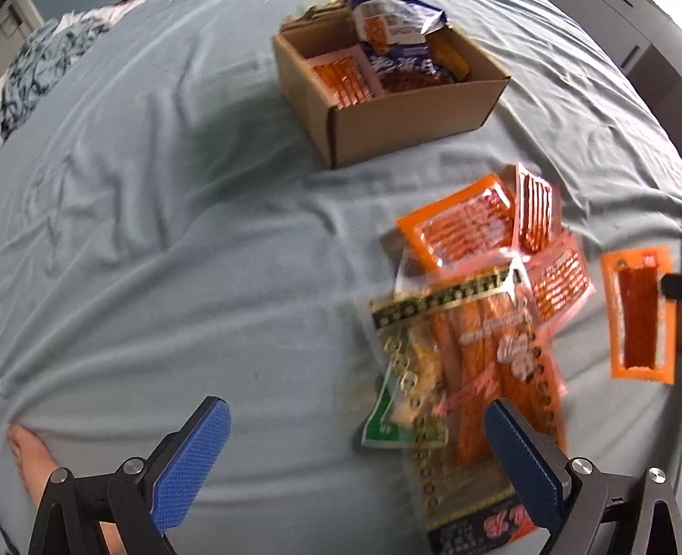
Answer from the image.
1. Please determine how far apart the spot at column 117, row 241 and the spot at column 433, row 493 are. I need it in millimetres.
355
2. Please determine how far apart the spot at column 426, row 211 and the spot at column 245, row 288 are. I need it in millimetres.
155
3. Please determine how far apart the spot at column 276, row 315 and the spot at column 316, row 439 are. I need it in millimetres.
96
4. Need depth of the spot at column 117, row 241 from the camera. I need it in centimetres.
24.6
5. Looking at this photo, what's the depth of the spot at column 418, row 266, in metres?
0.234
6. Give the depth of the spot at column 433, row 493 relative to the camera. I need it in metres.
0.184
